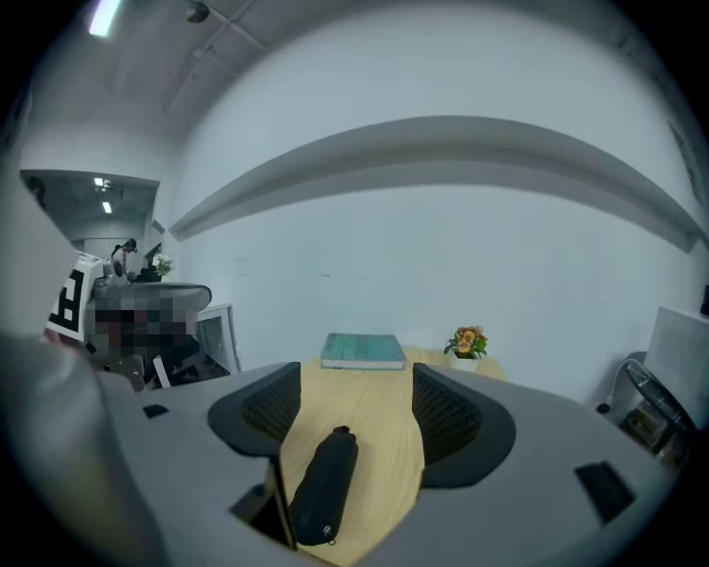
range to the tabletop at [372, 414]	29.4 centimetres
distance the tabletop at [372, 414] to the surface at [267, 181]	106.5 centimetres
camera depth of the surface at [431, 173]	52.7 centimetres
the surface at [235, 146] range from camera	74.2 centimetres
farther object (the surface at [439, 194] | the surface at [267, 181])	The surface at [267, 181]
